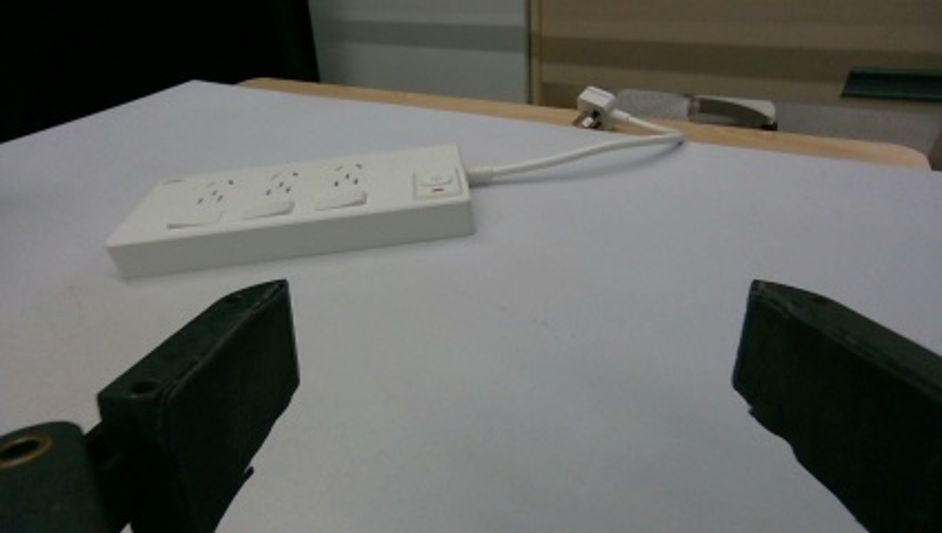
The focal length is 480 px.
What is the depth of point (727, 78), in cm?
125.5
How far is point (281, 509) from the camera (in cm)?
16.3
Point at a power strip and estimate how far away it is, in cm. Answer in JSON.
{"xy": [383, 198], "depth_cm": 28.7}
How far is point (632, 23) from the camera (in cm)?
130.3
